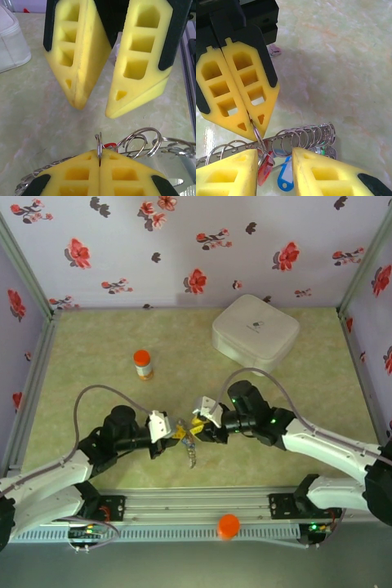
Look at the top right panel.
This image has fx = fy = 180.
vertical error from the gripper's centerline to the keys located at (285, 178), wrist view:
down 117 mm
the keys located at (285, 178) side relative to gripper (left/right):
right
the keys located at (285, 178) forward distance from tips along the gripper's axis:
78 mm
